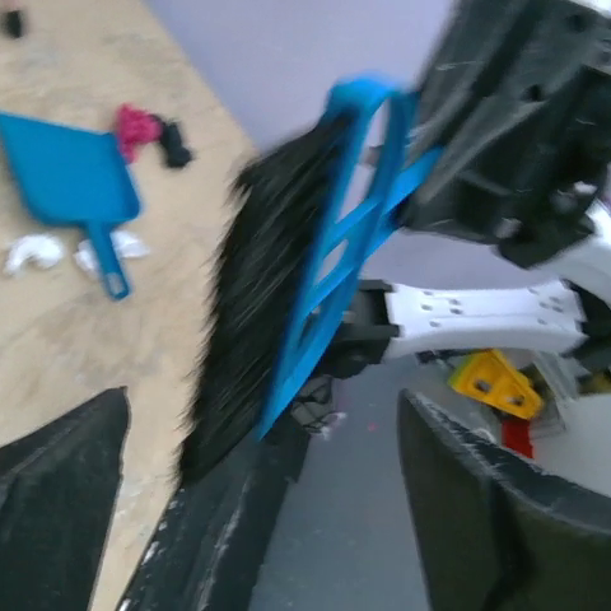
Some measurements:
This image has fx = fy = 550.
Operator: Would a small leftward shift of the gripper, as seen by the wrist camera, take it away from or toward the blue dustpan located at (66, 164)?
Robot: Toward.
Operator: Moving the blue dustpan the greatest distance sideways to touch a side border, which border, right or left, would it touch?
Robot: Right.
